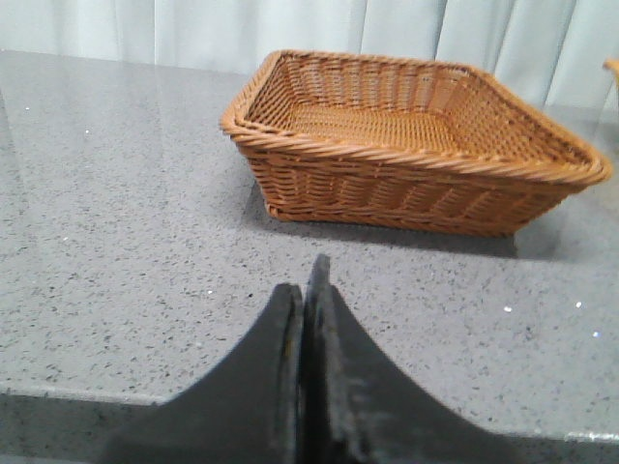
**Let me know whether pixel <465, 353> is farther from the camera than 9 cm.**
Yes

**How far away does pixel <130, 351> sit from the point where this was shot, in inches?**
8 in

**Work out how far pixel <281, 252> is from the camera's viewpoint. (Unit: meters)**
0.29 m

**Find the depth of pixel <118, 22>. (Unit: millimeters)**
712 mm

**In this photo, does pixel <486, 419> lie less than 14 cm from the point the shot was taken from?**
No

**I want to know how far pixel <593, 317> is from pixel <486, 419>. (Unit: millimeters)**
110 mm

